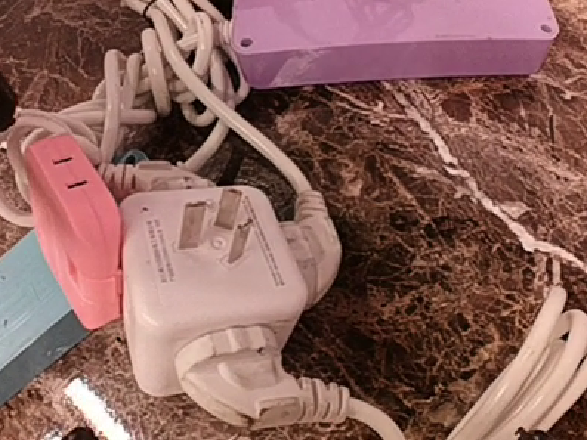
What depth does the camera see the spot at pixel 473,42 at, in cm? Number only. 21.4
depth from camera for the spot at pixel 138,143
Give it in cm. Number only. 25.5
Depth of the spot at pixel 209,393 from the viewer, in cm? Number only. 14.5
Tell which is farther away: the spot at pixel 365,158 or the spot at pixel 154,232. spot at pixel 365,158
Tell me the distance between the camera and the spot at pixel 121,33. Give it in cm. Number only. 30.4
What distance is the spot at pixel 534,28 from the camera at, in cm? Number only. 21.1
